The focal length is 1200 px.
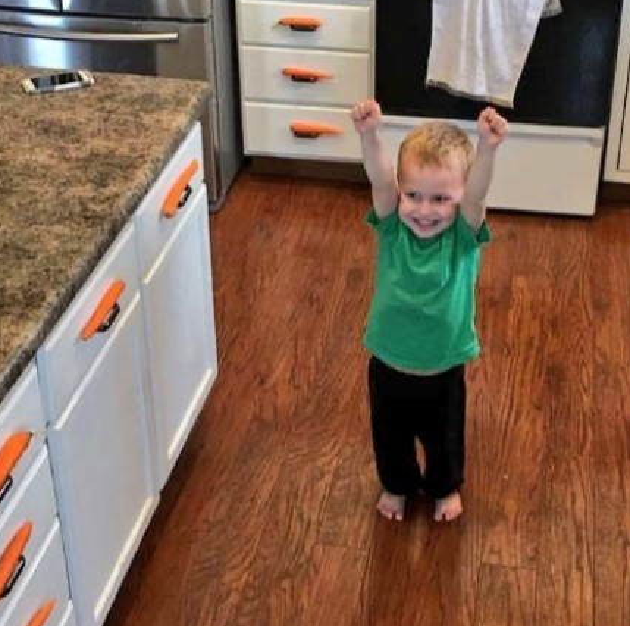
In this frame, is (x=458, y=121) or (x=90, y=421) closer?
(x=90, y=421)

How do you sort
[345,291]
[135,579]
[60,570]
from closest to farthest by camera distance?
[60,570] → [135,579] → [345,291]

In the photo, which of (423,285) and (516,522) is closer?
(423,285)

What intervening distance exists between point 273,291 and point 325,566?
111 cm

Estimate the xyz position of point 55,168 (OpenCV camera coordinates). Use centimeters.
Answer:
(-45, -25, 213)

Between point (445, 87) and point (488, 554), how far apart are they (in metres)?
1.55

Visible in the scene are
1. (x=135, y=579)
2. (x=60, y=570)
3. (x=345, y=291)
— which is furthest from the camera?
(x=345, y=291)

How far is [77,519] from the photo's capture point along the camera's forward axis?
1972mm

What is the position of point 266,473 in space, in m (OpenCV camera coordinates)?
(-0.11, 0.36, 2.72)

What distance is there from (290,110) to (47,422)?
214 centimetres

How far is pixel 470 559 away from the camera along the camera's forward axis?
8.15 feet

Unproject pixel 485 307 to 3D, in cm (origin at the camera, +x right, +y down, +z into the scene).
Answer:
(47, -1, 332)

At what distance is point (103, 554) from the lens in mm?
2136

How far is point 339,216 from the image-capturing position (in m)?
3.78

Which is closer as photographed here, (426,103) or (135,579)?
(135,579)

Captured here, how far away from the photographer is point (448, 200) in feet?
6.80

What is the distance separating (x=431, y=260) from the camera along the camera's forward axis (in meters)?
2.15

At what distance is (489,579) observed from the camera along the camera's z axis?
2435 millimetres

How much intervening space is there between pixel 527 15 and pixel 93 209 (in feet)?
5.77

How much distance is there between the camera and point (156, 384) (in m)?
2.35

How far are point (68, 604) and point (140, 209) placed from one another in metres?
0.68

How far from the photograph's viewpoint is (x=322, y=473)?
107 inches

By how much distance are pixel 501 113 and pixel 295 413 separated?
1.20 meters
